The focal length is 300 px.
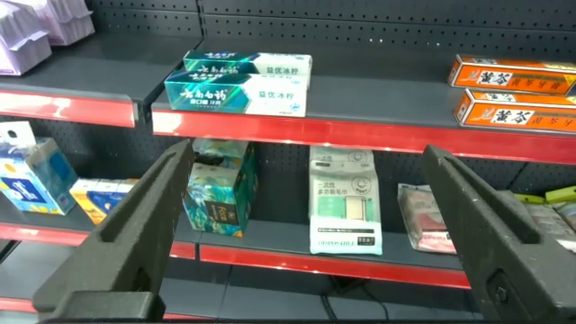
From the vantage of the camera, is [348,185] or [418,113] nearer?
[418,113]

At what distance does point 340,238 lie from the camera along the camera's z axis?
0.698 metres

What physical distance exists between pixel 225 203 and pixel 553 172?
2.987ft

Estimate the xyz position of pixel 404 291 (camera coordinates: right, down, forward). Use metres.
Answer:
(0.411, 0.436, 1.045)

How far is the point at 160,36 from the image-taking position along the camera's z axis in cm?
65.0

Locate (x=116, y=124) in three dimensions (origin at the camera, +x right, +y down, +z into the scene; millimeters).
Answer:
(-268, -68, 455)

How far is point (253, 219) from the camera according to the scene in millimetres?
776

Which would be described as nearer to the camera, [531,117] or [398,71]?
[531,117]

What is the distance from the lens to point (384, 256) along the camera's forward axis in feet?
2.333

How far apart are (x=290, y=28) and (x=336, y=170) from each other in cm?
35.5

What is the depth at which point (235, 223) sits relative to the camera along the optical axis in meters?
0.693

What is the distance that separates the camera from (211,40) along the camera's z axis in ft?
2.113

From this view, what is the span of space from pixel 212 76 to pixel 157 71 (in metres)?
0.154

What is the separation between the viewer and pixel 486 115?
0.418 metres

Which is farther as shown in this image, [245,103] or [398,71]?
[398,71]

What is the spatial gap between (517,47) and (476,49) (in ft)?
0.269

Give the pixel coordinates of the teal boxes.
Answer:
(239, 83)

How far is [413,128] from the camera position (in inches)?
16.99
